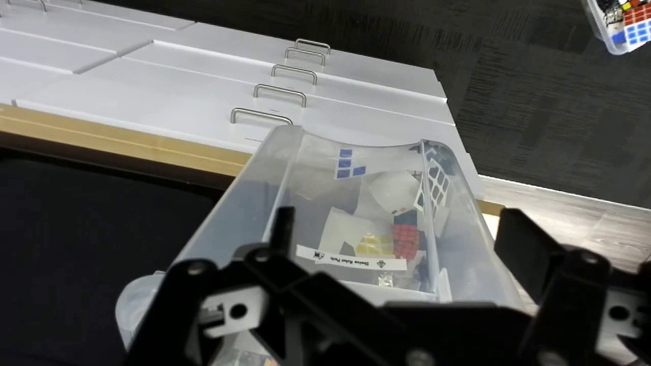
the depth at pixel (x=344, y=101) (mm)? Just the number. 843
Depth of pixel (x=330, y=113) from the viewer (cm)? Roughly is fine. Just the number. 78
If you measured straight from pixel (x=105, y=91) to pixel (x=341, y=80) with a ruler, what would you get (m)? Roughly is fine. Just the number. 0.54
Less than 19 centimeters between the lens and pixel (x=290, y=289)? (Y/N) Y
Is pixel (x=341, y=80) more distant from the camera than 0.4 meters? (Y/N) Y
